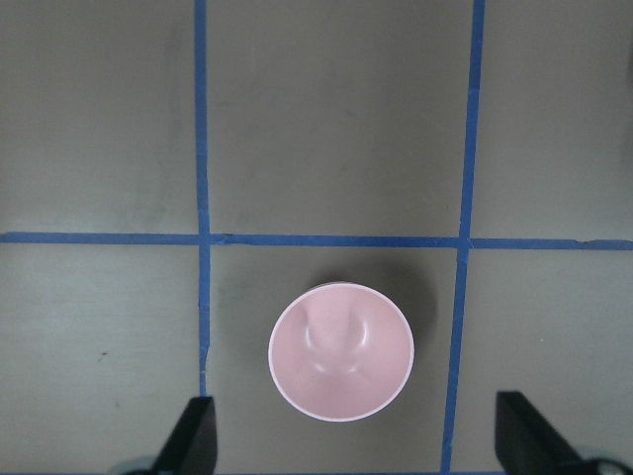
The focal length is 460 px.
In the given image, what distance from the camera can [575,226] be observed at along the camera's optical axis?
418mm

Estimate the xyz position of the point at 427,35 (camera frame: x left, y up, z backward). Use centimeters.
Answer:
(-9.3, 17.3, -38.9)

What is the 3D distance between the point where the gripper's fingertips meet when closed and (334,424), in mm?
309

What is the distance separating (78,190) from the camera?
39.8cm

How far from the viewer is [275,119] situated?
0.395m

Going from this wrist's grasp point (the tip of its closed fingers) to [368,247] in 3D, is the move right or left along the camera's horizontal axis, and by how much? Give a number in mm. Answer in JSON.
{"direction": "right", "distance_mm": 34}

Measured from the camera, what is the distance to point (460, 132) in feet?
1.320

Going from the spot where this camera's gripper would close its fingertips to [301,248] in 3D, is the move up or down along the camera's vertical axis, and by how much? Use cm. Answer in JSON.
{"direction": "up", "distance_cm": 4.9}

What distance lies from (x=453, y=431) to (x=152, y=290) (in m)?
0.317

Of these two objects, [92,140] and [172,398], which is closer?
[92,140]

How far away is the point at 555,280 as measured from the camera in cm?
42.6

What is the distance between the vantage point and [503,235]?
1.371 ft

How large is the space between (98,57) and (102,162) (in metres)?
0.087

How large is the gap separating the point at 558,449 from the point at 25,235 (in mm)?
433

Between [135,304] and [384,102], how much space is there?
0.933 feet

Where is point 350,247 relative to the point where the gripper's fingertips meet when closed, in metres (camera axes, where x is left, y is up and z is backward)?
(-0.018, 0.050, -0.255)

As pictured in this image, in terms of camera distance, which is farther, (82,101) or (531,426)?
(82,101)

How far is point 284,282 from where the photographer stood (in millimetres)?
419

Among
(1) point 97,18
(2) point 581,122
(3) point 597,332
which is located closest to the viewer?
(1) point 97,18

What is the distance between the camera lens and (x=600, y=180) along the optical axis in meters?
0.412

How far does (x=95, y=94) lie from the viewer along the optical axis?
387 mm

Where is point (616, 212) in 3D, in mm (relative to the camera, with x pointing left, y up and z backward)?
(-273, 24, -417)

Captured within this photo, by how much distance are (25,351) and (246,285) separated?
21.2cm

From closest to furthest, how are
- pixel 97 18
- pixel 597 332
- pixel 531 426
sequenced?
pixel 531 426
pixel 97 18
pixel 597 332

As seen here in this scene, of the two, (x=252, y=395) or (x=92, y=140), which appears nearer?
(x=92, y=140)

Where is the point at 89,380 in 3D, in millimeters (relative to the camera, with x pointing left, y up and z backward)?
(212, -131, -425)

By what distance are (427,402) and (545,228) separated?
19.7cm
